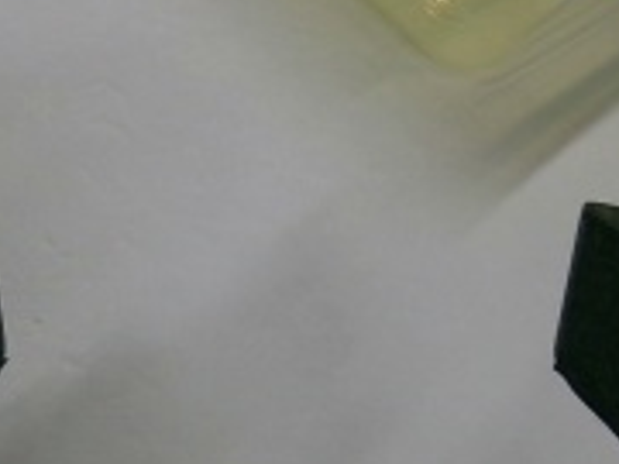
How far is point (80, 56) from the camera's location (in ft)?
0.548

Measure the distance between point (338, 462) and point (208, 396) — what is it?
2.7 cm

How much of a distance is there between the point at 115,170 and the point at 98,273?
0.083 ft

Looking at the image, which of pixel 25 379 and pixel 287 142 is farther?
pixel 287 142

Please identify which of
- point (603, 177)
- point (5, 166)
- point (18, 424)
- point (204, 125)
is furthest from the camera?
point (603, 177)

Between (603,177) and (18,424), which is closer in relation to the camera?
(18,424)

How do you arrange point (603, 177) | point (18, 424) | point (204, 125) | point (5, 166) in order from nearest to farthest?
point (18, 424), point (5, 166), point (204, 125), point (603, 177)

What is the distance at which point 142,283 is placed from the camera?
142 millimetres

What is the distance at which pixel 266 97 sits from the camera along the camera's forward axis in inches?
7.07

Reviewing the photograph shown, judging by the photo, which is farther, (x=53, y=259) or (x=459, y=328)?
(x=459, y=328)

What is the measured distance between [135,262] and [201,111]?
0.044 m

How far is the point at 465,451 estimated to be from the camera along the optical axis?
14.7 cm

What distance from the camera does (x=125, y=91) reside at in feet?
0.545

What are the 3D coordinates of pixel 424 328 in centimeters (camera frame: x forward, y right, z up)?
(15.9, 2.4, -2.0)

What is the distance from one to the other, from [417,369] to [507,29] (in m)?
0.119

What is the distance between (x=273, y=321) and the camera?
0.485 feet

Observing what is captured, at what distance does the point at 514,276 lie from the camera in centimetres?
17.6

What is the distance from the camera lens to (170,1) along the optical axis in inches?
7.33

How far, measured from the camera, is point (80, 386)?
0.127m

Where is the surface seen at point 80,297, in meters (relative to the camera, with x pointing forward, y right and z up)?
(0.136, -0.043, -0.012)

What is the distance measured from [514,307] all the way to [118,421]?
0.092m

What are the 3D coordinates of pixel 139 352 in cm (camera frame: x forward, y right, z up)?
(13.4, -3.1, -2.2)

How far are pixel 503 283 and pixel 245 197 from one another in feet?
0.202
